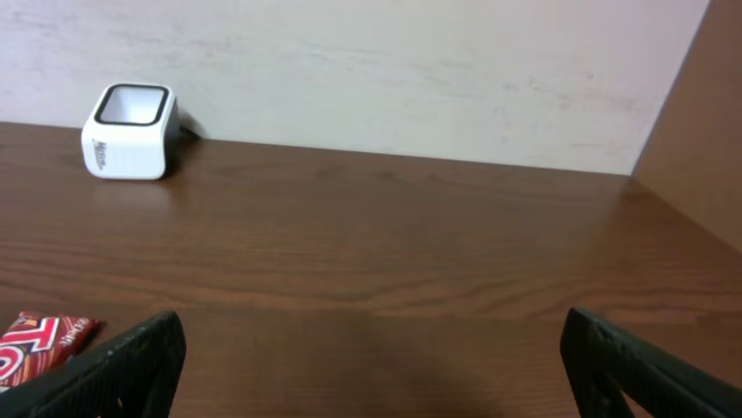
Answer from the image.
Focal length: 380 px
Input: A gripper heading camera-left to come level with the white barcode scanner halts here. Which error is this, overshot or stopped short?
Output: Stopped short.
Input: If the red packet at (44, 338) were put where the white barcode scanner is and the white barcode scanner where the red packet at (44, 338) is, would the white barcode scanner be moving away from the camera?
Output: No.
Input: If the red packet at (44, 338) is ranked as less distant from the camera than the white barcode scanner, is that ranking correct or wrong?
Output: Correct.
